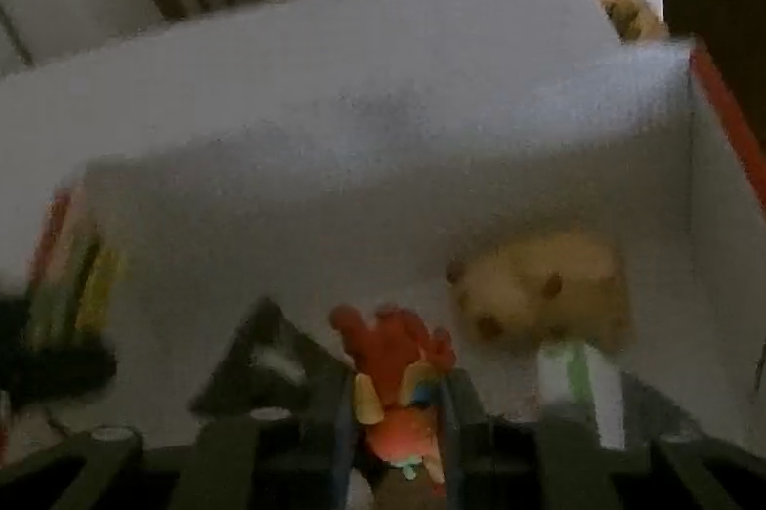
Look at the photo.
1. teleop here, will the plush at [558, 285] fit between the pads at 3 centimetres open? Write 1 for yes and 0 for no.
0
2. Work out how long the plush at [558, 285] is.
2.9 inches
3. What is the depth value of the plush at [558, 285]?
11.1 inches
